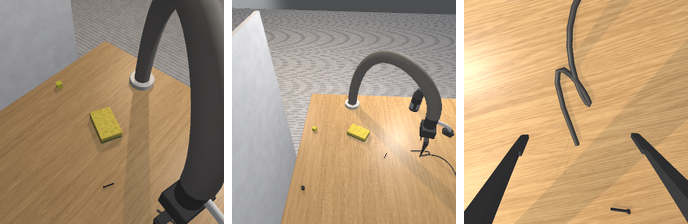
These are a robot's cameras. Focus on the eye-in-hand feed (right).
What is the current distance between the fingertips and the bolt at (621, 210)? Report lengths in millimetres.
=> 166
